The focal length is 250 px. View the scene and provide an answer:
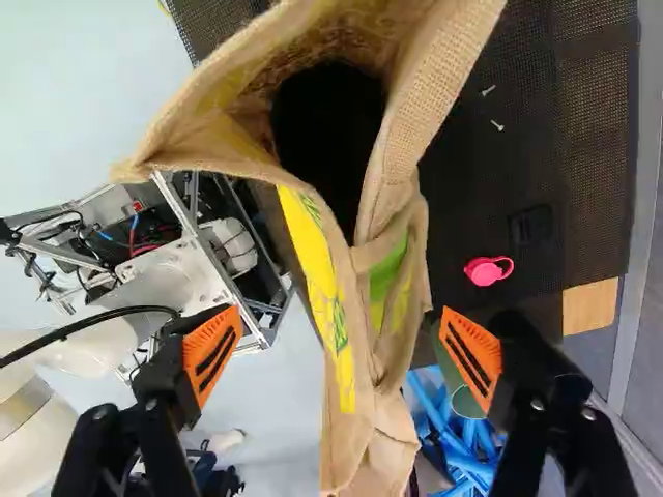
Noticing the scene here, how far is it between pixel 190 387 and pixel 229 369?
63.85 inches

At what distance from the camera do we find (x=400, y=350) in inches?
10.05

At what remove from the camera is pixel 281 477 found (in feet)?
6.261

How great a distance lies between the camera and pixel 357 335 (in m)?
0.190

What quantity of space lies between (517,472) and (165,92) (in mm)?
1364

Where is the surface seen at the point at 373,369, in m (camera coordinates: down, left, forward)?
(0.095, -0.027, 0.213)

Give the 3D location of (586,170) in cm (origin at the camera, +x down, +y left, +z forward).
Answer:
(-14.8, -40.9, 40.1)

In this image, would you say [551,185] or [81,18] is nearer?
[551,185]

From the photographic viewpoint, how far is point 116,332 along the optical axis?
0.421m

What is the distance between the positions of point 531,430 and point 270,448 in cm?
220.5

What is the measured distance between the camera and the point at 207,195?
0.694 meters

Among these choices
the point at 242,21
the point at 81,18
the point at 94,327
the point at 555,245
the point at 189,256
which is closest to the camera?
the point at 242,21

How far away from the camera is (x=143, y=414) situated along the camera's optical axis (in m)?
0.099

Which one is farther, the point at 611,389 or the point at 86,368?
the point at 611,389

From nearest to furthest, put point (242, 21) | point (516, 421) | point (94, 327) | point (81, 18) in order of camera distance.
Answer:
point (516, 421)
point (242, 21)
point (94, 327)
point (81, 18)

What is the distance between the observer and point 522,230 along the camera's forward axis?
1.460ft

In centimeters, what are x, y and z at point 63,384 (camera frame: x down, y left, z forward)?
(88.8, 196.4, 167.1)

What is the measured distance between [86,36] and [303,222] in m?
1.364

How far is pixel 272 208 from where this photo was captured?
443 mm

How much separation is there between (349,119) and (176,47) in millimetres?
992

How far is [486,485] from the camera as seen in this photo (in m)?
1.282

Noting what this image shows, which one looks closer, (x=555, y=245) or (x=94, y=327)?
(x=94, y=327)

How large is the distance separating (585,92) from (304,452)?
225.3cm
